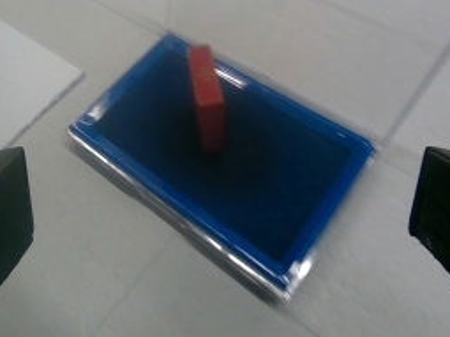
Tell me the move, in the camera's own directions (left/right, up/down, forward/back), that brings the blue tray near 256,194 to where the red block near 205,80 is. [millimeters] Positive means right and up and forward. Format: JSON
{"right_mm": -24, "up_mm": 51, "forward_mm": -12}

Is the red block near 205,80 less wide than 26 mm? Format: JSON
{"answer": true}

